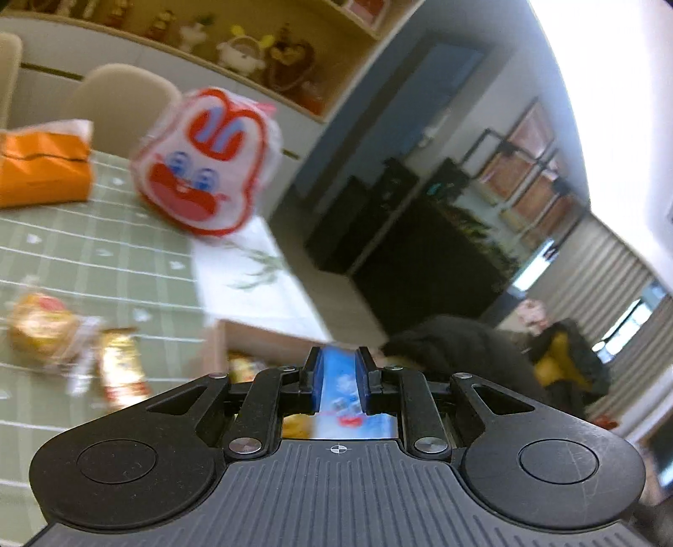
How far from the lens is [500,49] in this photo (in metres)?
1.66

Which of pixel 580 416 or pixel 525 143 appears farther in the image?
pixel 525 143

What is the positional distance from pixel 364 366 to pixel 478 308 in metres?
1.78

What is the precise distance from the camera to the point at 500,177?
245.2 centimetres

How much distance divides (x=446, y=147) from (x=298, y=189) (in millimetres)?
1712

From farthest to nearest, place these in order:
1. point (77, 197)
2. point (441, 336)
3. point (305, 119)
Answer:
point (305, 119), point (441, 336), point (77, 197)

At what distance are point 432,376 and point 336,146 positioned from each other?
9.284 feet

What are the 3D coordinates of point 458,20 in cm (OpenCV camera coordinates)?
(102.3, -217.5, 183.2)

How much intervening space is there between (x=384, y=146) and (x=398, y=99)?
0.53 m

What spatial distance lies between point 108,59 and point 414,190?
1998 mm

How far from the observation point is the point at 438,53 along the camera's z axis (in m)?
2.29

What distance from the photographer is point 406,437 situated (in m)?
0.06

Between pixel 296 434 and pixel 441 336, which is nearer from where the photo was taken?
pixel 296 434

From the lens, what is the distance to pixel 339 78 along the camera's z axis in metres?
1.18

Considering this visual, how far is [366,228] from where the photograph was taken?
2298mm

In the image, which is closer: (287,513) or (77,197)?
(287,513)

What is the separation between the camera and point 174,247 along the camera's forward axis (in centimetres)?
37.9

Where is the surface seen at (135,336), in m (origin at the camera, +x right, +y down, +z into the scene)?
(-0.191, 0.055, 0.251)

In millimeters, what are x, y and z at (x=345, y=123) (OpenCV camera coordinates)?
(90, -1532, 2843)

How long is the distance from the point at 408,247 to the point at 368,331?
0.64 metres

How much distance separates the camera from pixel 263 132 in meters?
0.39

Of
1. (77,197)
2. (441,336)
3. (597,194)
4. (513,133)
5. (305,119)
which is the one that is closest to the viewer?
(77,197)

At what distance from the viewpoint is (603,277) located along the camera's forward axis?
2999 millimetres
